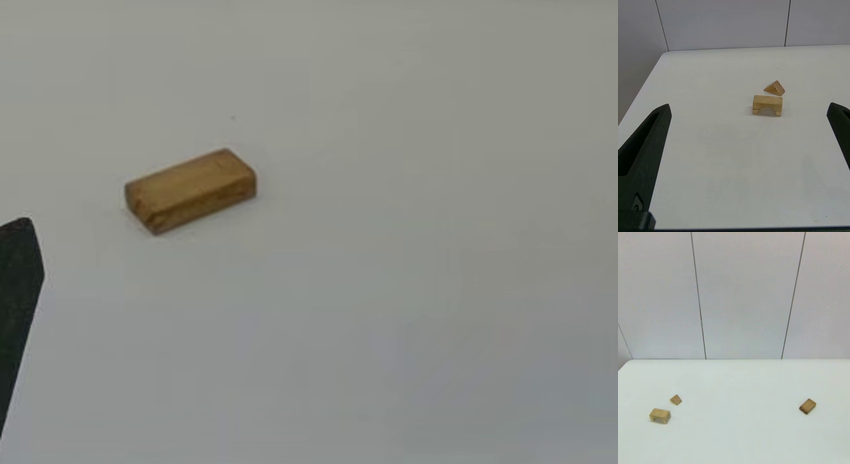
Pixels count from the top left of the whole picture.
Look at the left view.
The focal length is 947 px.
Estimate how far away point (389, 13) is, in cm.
66.7
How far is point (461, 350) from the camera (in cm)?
43.2
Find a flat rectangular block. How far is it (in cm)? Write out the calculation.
Pixel: (189, 191)
Opposite edges: (130, 213), (252, 168)
Apparent span = √((252 − 130)² + (213 − 168)²) = 130 px
Physical span ≈ 7.0 cm
Distance from the camera = focal length × physical span / apparent span = 947 × 7.0 / 130 = 51.0 cm
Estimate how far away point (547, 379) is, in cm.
42.1
